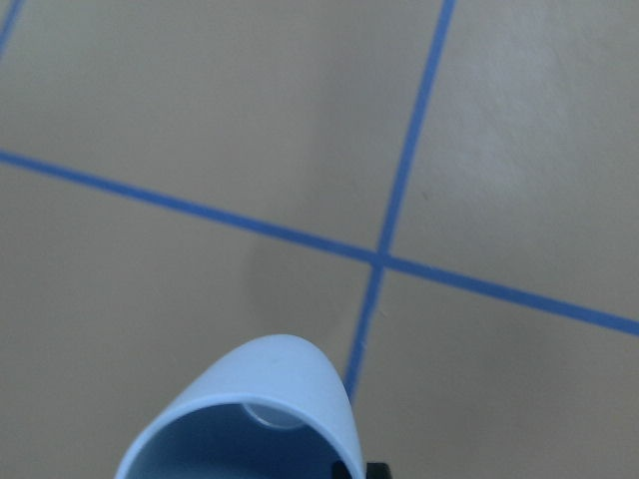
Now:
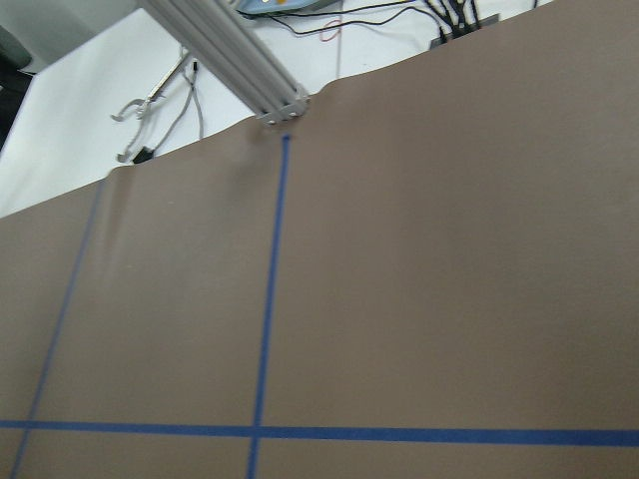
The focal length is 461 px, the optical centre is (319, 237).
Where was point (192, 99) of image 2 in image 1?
out of view
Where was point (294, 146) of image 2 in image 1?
out of view
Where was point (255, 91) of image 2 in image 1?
out of view
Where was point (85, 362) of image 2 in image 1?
out of view
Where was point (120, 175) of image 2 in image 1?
out of view
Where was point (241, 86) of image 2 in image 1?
out of view
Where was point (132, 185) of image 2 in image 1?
out of view
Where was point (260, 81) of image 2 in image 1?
out of view
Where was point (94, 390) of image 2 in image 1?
out of view
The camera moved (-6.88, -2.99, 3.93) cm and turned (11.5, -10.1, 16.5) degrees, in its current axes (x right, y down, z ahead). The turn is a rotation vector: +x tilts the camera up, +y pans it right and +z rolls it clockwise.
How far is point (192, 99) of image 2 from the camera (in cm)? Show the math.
Match in image 1: out of view, so can't triangulate
Estimated depth ≈ 86.4 cm
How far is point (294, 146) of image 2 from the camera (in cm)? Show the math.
Match in image 1: out of view, so can't triangulate
Estimated depth ≈ 54.7 cm
